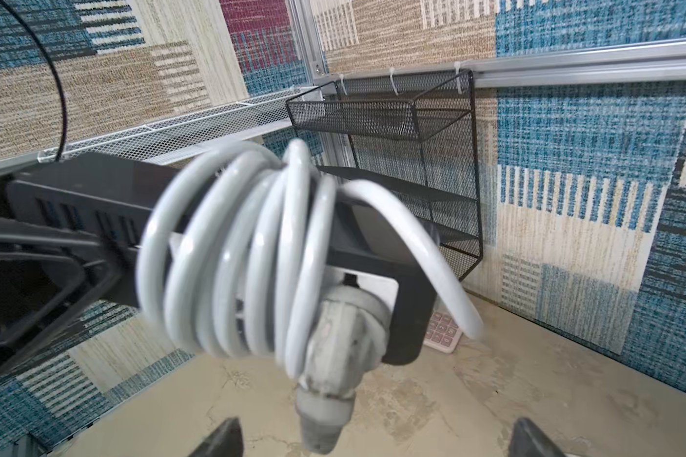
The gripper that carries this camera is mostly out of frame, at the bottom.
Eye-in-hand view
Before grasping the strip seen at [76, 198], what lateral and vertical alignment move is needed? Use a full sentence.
The end effector points straight at the strip seen at [76, 198] after shifting 11.6 cm left and 5.0 cm up.
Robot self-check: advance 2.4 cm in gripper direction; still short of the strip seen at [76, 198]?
yes
